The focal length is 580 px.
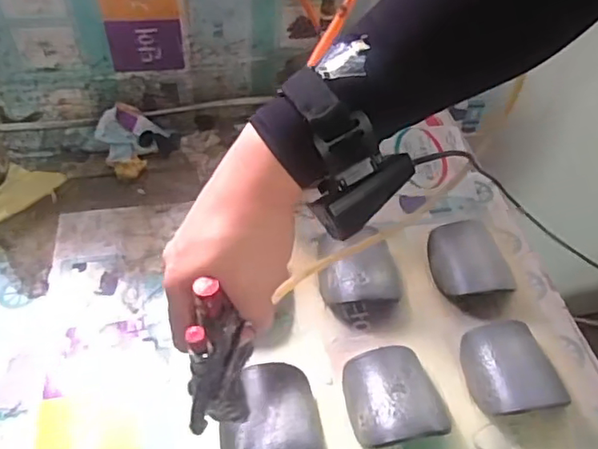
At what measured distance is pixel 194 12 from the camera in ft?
2.30

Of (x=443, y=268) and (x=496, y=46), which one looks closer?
(x=496, y=46)

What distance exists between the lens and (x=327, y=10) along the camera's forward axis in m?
0.63

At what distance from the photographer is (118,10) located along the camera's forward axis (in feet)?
2.24

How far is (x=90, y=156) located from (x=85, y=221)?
0.386ft

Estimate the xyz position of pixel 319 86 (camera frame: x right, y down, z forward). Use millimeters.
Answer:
(12, -78, 326)

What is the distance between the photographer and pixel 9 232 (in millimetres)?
675

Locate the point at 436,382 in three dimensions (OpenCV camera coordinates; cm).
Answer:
(13.2, 15.0, 55.2)

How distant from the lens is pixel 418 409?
1.618 feet

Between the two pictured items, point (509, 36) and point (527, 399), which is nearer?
point (509, 36)

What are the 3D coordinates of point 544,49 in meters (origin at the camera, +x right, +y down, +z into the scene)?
(0.154, -0.110, 0.350)

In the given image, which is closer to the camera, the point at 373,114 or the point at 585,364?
the point at 373,114

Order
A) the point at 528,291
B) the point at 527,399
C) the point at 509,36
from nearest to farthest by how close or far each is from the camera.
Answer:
the point at 509,36, the point at 527,399, the point at 528,291

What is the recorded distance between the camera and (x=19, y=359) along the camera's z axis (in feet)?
1.87

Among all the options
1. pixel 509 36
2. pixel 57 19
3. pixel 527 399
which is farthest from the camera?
pixel 57 19

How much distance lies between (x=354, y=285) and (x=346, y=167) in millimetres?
255

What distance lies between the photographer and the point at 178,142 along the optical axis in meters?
0.78

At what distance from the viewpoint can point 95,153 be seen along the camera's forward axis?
760mm

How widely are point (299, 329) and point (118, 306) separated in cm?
18.5

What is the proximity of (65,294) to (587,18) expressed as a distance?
0.54 m

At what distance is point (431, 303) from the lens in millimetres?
623

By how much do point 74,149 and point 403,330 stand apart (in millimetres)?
485

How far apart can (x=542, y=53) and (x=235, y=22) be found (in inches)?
18.12
